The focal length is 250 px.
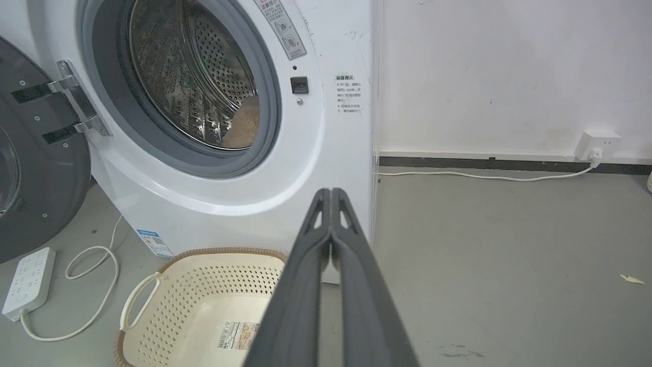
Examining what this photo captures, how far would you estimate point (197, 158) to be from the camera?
500 mm

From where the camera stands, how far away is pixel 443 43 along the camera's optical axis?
2.281 feet

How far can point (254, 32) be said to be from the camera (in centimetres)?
30.9

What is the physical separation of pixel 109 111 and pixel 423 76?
2.589ft

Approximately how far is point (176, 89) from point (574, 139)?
114.9 cm

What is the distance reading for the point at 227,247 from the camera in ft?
1.768

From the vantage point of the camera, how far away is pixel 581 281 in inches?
21.35

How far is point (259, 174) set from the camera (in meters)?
0.450

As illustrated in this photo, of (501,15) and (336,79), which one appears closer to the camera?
(336,79)

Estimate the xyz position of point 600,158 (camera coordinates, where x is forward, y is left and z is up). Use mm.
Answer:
(741, -878, 69)

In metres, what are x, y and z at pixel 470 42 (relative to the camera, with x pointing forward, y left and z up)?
(0.677, -0.411, 0.384)

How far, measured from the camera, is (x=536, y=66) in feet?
2.207

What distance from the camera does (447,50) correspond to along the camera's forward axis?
703mm

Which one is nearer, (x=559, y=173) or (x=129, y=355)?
(x=129, y=355)

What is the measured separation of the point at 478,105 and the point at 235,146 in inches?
28.86

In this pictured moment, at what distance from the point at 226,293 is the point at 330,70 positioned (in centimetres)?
56.8

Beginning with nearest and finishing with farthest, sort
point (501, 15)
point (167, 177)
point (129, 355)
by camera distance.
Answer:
1. point (129, 355)
2. point (167, 177)
3. point (501, 15)
